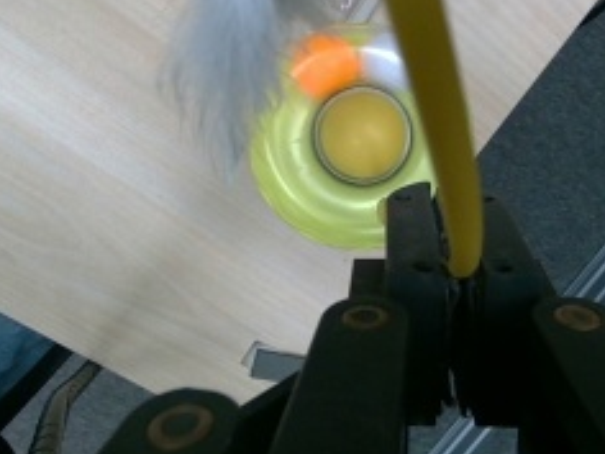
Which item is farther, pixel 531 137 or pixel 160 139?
pixel 531 137

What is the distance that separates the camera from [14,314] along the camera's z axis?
1.215 ft

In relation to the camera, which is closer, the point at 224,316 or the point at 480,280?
the point at 480,280

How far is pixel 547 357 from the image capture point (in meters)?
0.063

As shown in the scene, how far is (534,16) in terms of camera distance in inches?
12.97

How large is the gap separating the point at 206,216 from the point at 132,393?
0.883 metres

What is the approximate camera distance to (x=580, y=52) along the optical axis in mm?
956

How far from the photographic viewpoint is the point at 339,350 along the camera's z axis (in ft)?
0.220

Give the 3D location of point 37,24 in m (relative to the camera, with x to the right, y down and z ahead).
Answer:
(-0.143, -0.111, 0.323)

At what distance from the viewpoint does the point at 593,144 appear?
100.5 centimetres

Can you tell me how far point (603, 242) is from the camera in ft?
3.475

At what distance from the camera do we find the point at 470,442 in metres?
1.135

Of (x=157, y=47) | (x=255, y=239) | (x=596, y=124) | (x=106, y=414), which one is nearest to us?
(x=157, y=47)

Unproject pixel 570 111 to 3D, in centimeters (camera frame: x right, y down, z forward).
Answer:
(50.8, -21.9, 98.6)

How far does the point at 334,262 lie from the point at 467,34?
0.556ft

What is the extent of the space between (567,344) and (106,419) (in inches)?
48.59

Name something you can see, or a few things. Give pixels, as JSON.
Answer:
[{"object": "yellow stem", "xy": [421, 42]}, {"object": "yellow-green dish", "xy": [290, 188]}]

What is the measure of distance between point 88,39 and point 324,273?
7.68 inches
